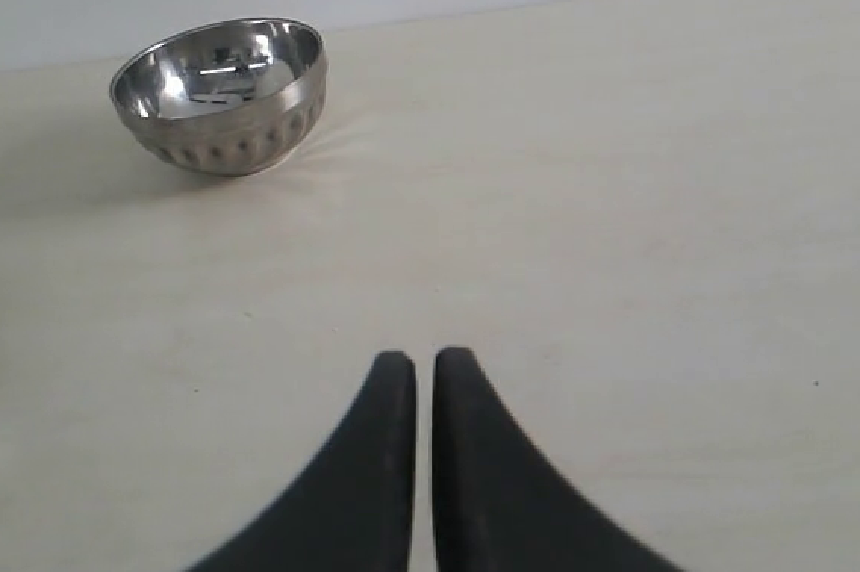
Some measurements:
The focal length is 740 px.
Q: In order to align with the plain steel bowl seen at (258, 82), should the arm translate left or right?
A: left
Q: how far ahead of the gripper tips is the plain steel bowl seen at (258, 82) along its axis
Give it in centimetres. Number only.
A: 40.8
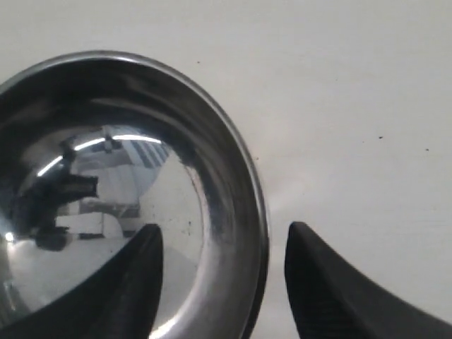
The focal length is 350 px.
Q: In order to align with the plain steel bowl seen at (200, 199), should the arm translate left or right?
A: left
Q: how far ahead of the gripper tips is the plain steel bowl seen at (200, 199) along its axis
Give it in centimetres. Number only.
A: 3.7
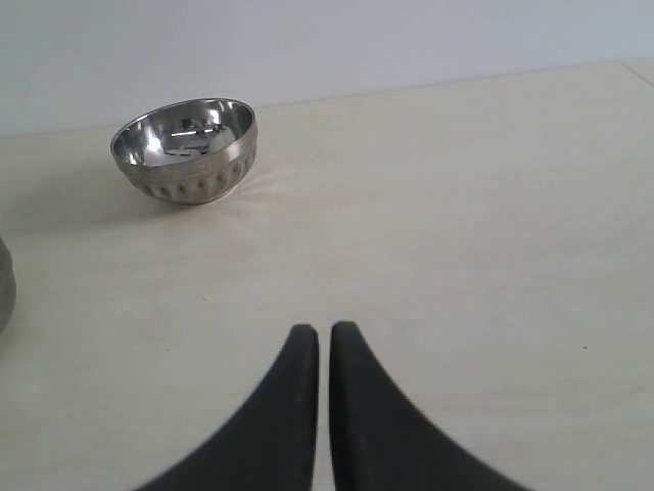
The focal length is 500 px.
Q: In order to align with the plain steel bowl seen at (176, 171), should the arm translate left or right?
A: left
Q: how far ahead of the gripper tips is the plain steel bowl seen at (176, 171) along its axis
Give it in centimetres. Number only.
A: 31.3
